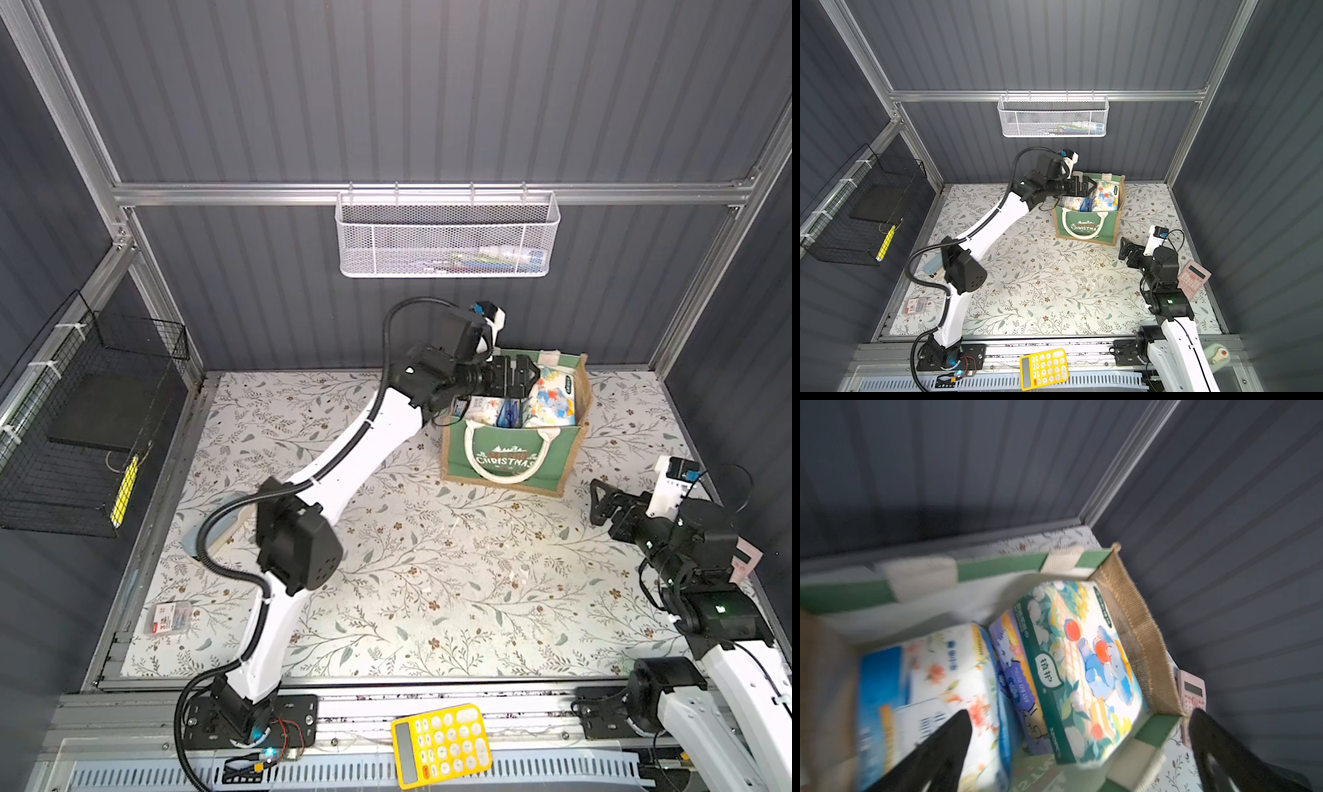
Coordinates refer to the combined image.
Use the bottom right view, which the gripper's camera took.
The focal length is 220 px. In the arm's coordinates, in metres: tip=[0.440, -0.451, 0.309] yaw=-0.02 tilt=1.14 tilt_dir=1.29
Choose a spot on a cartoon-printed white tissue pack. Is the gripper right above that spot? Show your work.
Cartoon-printed white tissue pack: pixel (1088, 671)
Spot straight below the gripper: (1010, 738)
Gap right in the image ≈ 0.049 m
Gap up in the image ≈ 0.045 m
Image right, in the arm's axes = (cos(yaw), sin(yaw)) = (cos(-0.02), sin(-0.02)) = (1.000, -0.020)
Image up, in the arm's axes = (-sin(yaw), cos(yaw)) = (0.020, 1.000)
Move = gap right × image right + gap up × image up = 0.049 × (1.000, -0.020) + 0.045 × (0.020, 1.000) = (0.050, 0.044) m
New position = tip + move = (0.440, -0.451) + (0.050, 0.044) = (0.490, -0.407) m
Length of the move = √(0.050² + 0.044²) = 0.067 m
Lined up (within 0.02 m)? 0.067 ≥ 0.02, so no
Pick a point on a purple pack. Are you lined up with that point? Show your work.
Purple pack: pixel (1011, 671)
Spot straight below the gripper: (1010, 738)
Gap right in the image ≈ -0.005 m
Gap up in the image ≈ 0.053 m
Image right, in the arm's axes = (cos(yaw), sin(yaw)) = (cos(-0.02), sin(-0.02)) = (1.000, -0.020)
Image up, in the arm's axes = (-sin(yaw), cos(yaw)) = (0.020, 1.000)
Move = gap right × image right + gap up × image up = -0.005 × (1.000, -0.020) + 0.053 × (0.020, 1.000) = (-0.004, 0.053) m
New position = tip + move = (0.440, -0.451) + (-0.004, 0.053) = (0.436, -0.398) m
Length of the move = √((-0.004)² + 0.053²) = 0.053 m
Lined up (within 0.02 m)? 0.053 ≥ 0.02, so no
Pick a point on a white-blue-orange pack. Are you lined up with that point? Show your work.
White-blue-orange pack: pixel (925, 678)
Spot straight below the gripper: (1010, 738)
Gap right in the image ≈ -0.072 m
Gap up in the image ≈ 0.034 m
Image right, in the arm's axes = (cos(yaw), sin(yaw)) = (cos(-0.02), sin(-0.02)) = (1.000, -0.020)
Image up, in the arm's axes = (-sin(yaw), cos(yaw)) = (0.020, 1.000)
Move = gap right × image right + gap up × image up = -0.072 × (1.000, -0.020) + 0.034 × (0.020, 1.000) = (-0.071, 0.035) m
New position = tip + move = (0.440, -0.451) + (-0.071, 0.035) = (0.369, -0.416) m
Length of the move = √((-0.071)² + 0.035²) = 0.079 m
Lined up (within 0.02 m)? 0.079 ≥ 0.02, so no
